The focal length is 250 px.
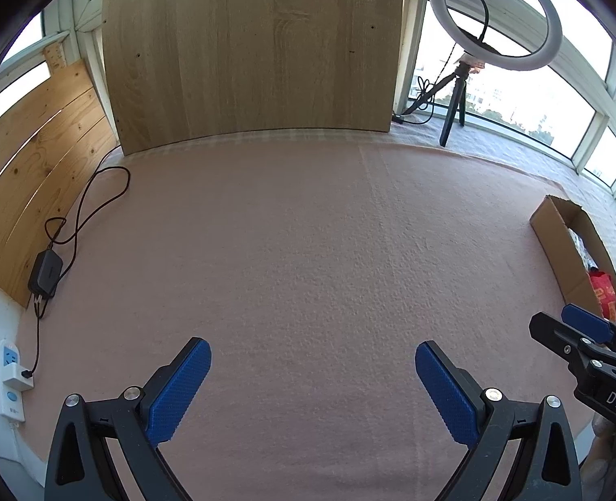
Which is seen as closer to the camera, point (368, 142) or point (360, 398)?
point (360, 398)

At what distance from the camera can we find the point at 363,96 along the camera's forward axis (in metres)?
0.379

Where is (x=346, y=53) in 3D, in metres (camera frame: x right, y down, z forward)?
(0.062, -0.334, 0.321)

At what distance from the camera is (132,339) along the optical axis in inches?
7.82

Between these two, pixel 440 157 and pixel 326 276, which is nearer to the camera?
pixel 326 276

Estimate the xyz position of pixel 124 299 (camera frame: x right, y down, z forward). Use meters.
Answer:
(-0.209, 0.052, 0.224)

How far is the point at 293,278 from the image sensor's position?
0.243 meters

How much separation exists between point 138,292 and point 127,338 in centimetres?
5.4

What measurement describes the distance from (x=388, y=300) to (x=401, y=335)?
0.036 meters

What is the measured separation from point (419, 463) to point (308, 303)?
0.183 meters

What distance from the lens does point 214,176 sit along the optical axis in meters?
0.339

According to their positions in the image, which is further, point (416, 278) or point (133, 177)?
point (133, 177)

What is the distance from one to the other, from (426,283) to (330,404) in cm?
15.5

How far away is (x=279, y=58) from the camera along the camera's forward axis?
0.325m

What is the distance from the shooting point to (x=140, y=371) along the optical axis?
181 mm

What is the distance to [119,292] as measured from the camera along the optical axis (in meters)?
0.229

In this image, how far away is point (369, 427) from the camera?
0.161 meters

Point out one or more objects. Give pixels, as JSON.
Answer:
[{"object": "power adapter", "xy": [45, 273]}]
